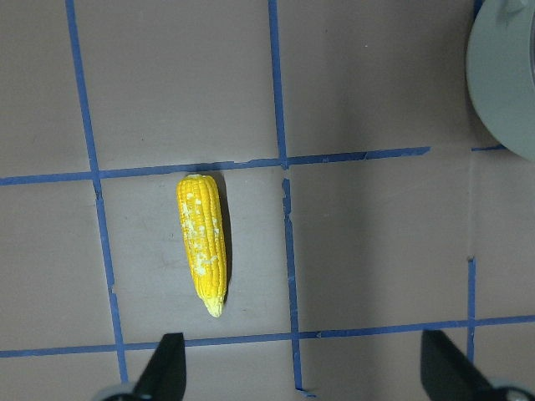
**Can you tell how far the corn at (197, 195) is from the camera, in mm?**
The camera is 444 mm from the corn at (197, 195).

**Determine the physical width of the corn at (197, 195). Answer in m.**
Best guess: 0.046 m.

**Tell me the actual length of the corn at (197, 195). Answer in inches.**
I'd put the corn at (197, 195) at 7.1 in.

